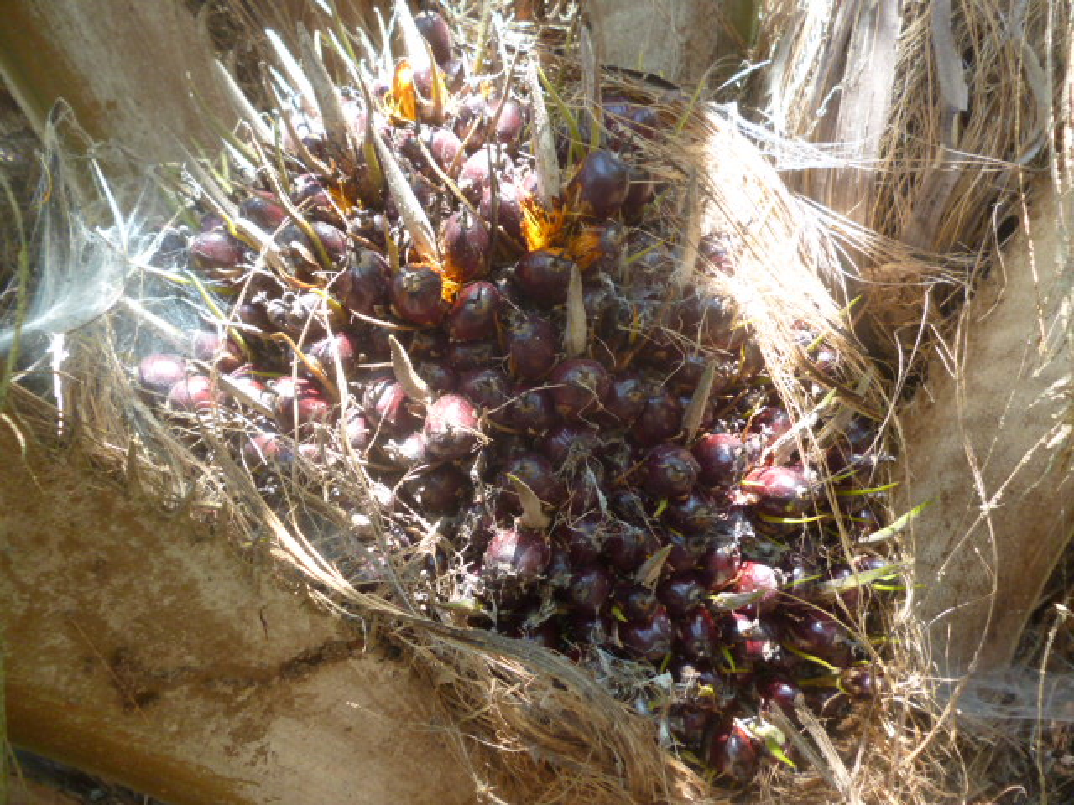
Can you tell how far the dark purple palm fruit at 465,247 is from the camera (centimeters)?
58.7 centimeters
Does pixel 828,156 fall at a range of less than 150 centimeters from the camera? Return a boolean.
true
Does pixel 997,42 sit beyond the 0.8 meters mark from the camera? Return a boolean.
false
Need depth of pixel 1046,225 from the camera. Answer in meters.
0.604 meters
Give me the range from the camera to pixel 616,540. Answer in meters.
0.576 meters
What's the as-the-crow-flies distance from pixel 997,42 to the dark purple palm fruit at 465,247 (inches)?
12.5 inches
